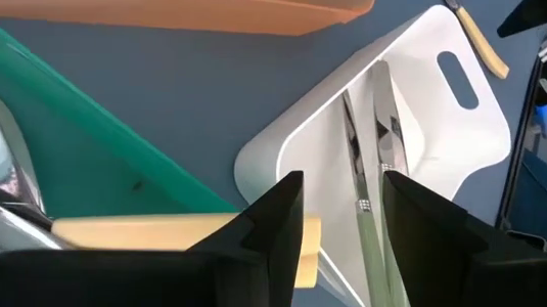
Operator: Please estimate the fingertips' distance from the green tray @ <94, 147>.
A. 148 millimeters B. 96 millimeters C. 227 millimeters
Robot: A
